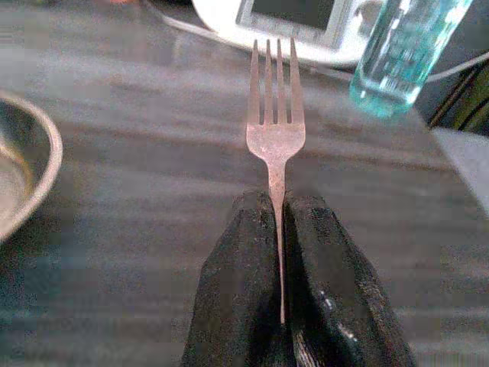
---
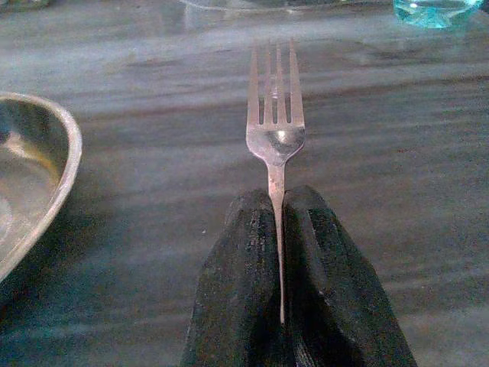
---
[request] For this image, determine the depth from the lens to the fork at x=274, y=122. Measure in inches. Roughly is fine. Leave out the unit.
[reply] 5
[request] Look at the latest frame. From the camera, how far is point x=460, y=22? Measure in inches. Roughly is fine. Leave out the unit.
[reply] 10
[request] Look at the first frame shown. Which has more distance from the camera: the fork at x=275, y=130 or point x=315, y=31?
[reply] point x=315, y=31
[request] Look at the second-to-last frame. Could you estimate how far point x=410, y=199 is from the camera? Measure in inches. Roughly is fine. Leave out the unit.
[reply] 9
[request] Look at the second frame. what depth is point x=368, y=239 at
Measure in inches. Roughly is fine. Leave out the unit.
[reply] 5
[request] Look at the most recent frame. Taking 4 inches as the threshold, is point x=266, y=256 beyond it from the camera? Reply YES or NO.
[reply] NO.
